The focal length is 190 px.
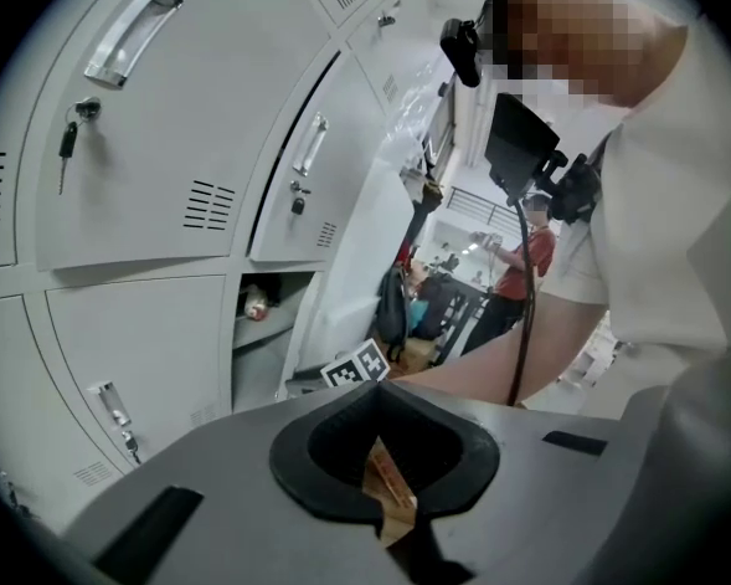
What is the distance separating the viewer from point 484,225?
5152 mm

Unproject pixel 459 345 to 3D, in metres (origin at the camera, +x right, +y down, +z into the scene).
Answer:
(0.758, 0.435, 1.387)

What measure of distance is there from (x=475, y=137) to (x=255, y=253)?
646.3cm

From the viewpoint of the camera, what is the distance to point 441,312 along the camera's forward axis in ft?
3.81

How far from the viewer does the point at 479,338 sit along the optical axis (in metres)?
1.17

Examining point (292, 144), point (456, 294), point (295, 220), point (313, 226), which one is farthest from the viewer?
point (456, 294)

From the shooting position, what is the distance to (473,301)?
1.31m

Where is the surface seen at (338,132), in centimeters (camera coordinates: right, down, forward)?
(-5.8, -32.6, 31.2)

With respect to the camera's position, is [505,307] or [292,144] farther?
[505,307]

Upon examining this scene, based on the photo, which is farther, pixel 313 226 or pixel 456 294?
pixel 456 294

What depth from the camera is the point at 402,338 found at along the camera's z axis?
0.99 m

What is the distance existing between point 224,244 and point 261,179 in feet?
0.38

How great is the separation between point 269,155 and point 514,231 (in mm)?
6865

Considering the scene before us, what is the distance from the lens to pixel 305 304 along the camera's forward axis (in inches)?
21.71

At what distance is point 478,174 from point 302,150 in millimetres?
6923

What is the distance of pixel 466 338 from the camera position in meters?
1.36

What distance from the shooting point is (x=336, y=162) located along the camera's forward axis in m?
0.36

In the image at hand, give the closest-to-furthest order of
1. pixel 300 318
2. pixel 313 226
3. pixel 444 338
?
pixel 313 226
pixel 300 318
pixel 444 338

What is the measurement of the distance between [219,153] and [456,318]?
1522 mm

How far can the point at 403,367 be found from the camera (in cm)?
101.3

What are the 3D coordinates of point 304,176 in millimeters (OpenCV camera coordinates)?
(-111, -209, 301)

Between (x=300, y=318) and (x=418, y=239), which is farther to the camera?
(x=418, y=239)
